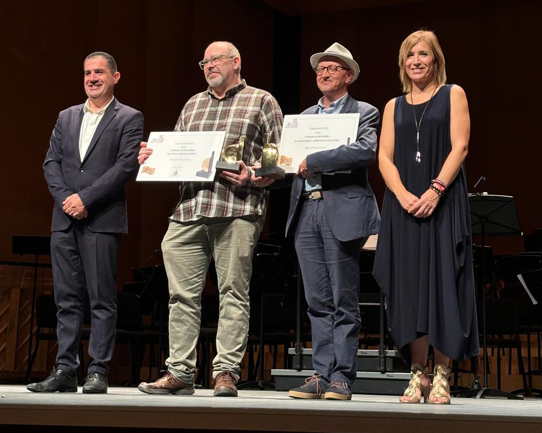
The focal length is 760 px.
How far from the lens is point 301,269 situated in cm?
314

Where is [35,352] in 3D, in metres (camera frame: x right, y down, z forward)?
(-1.84, 1.06, 5.93)

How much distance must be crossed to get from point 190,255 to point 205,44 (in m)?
6.50

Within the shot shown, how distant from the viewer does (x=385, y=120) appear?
123 inches

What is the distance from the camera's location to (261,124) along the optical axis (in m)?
3.34

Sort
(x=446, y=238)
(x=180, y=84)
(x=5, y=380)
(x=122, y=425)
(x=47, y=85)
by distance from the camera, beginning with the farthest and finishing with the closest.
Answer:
(x=180, y=84), (x=47, y=85), (x=5, y=380), (x=446, y=238), (x=122, y=425)

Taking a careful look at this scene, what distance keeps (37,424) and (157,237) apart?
6.39 meters

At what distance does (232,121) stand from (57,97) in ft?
15.2

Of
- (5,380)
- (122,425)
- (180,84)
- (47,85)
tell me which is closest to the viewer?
(122,425)

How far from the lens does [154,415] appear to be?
2.03 metres

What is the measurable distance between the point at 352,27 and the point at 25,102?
15.8 feet

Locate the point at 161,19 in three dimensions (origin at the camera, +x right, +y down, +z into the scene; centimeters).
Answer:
(-125, -223, 858)

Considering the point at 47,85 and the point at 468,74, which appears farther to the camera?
the point at 468,74

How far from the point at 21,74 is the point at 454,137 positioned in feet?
17.4

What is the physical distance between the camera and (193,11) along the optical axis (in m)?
9.17

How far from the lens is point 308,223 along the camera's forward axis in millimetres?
3137

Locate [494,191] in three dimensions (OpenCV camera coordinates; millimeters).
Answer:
(2702, -297, 9141)

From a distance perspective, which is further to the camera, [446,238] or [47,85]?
[47,85]

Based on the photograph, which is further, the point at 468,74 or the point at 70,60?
the point at 468,74

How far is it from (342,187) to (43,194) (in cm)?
490

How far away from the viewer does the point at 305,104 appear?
398 inches

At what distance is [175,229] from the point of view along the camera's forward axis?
3.26 metres

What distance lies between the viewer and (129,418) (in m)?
2.04
